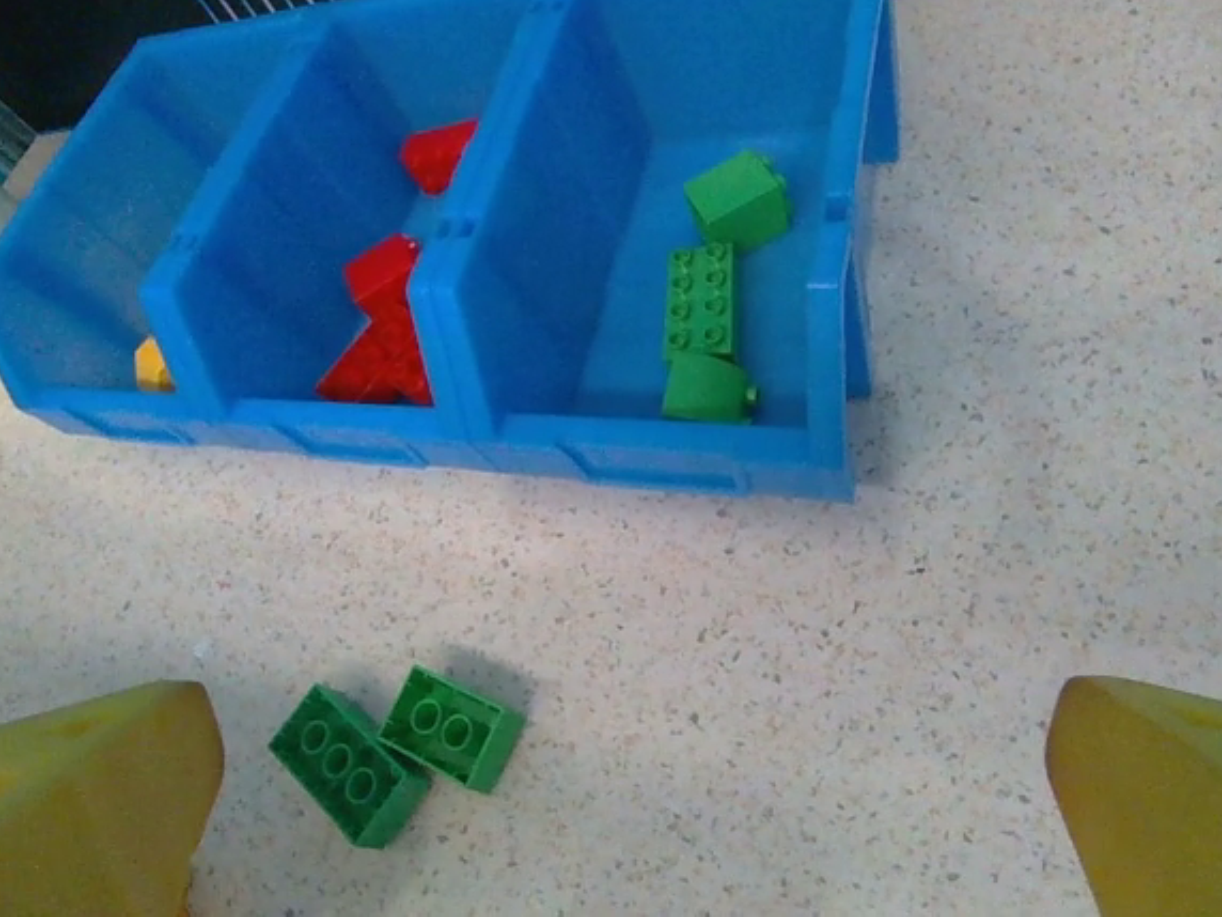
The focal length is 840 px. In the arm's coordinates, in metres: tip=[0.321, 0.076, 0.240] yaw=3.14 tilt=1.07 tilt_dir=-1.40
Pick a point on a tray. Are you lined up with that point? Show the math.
Tray: pixel (637, 458)
Spot straight below the gripper: (846, 876)
Gap right in the image: about -0.053 m
Gap up in the image: about 0.144 m
Image right, in the arm's axes = (cos(yaw), sin(yaw)) = (cos(3.14), sin(3.14)) = (-1.000, 0.002)
Image up, in the arm's axes = (-sin(yaw), cos(yaw)) = (-0.002, -1.000)
Move = gap right * image right + gap up * image up = -0.053 * (-1.000, 0.002) + 0.144 * (-0.002, -1.000) = (0.053, -0.144) m
Goal = tip + move = (0.321, 0.076) + (0.053, -0.144) = (0.374, -0.068) m
Distance to move = sqrt(0.053^2 + (-0.144)^2) = 0.153 m
Lined up (within 0.02 m)? 0.153 >= 0.02, so no
